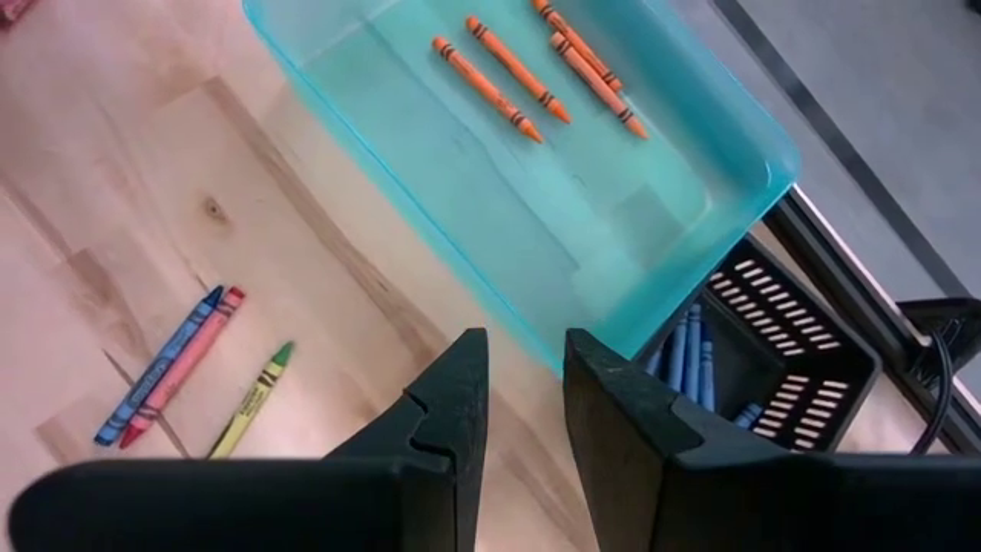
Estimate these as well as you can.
How do I reposition the tool tip sideways and up or down so it's aimed at the black basket at pixel x=721, y=361? Give it in cm.
Answer: 13.5 cm to the right / 10.6 cm down
Where does the teal tray at pixel x=460, y=169 sit, left or right, with respect to the gripper?
Answer: left
30 cm forward along the gripper axis — would that still leave it short of the black basket at pixel x=721, y=361?
Answer: no
Forward distance along the approach axis, fingertips to the teal tray at pixel x=460, y=169? Give it in cm.
Answer: 21.1 cm
